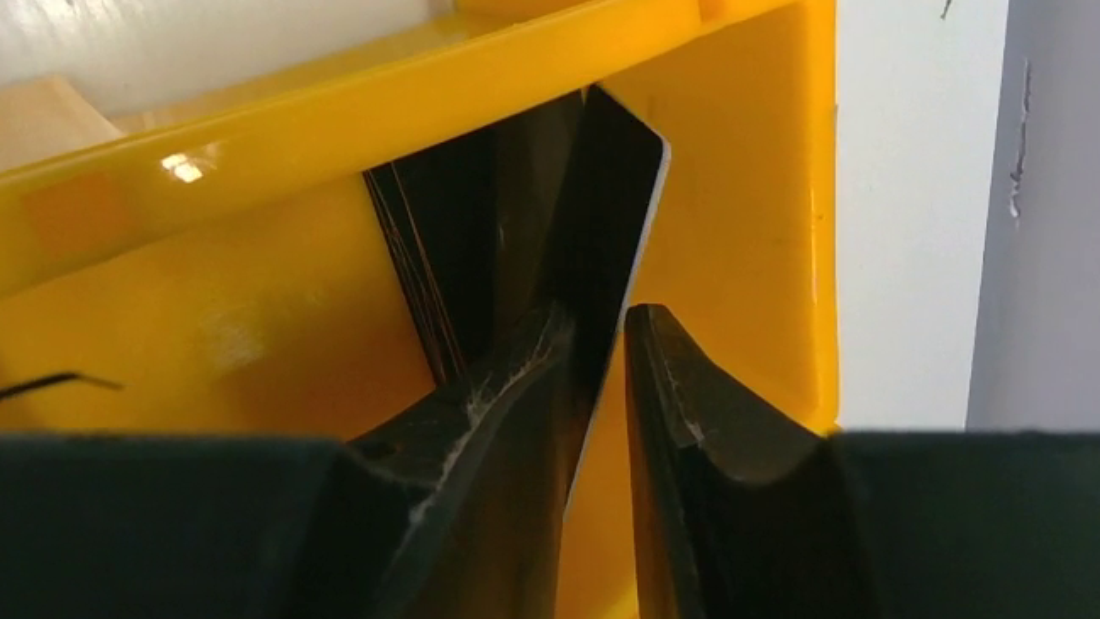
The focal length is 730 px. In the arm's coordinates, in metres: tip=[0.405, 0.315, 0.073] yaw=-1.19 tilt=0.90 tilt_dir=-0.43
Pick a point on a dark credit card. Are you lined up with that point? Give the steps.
Dark credit card: pixel (611, 200)
Spot straight below the gripper: (494, 261)
Error right in the picture ≈ -0.004 m
Error up in the picture ≈ 0.027 m
Picture right, in the arm's axes = (cos(yaw), sin(yaw)) = (cos(-1.19), sin(-1.19)) = (0.372, -0.928)
Picture up, in the arm's axes = (-sin(yaw), cos(yaw)) = (0.928, 0.372)
Move = error right · picture right + error up · picture up = -0.004 · (0.372, -0.928) + 0.027 · (0.928, 0.372) = (0.024, 0.014) m
New position = tip + move = (0.405, 0.315) + (0.024, 0.014) = (0.429, 0.329) m
Length of the move = √(0.024² + 0.014²) = 0.028 m
Lined up (within 0.02 m)? 0.028 ≥ 0.02, so no
